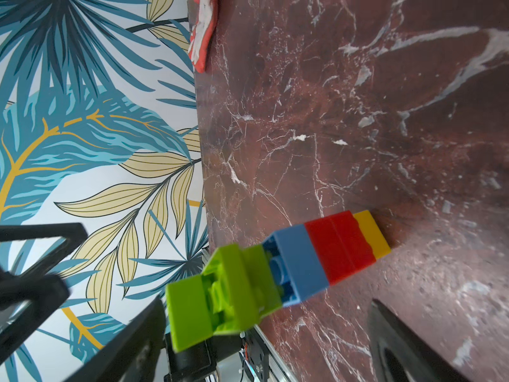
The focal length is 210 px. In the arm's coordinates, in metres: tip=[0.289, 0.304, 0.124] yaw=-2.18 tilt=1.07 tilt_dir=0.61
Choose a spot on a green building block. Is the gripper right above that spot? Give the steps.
Green building block: at (219, 301)
Spot straight below the gripper: (290, 299)
Offset right in the image ≈ -0.023 m
Offset up in the image ≈ -0.006 m
Image right, in the arm's axes = (cos(yaw), sin(yaw)) = (cos(-2.18), sin(-2.18)) = (-0.572, -0.820)
Image up, in the arm's axes = (-sin(yaw), cos(yaw)) = (0.820, -0.572)
Move = offset right × image right + offset up × image up = -0.023 × (-0.572, -0.820) + (-0.006) × (0.820, -0.572) = (0.008, 0.022) m
Goal = tip + move = (0.289, 0.304) + (0.008, 0.022) = (0.297, 0.326) m
Length of the move = √(0.008² + 0.022²) = 0.023 m
Lined up (within 0.02 m)? 0.023 ≥ 0.02, so no
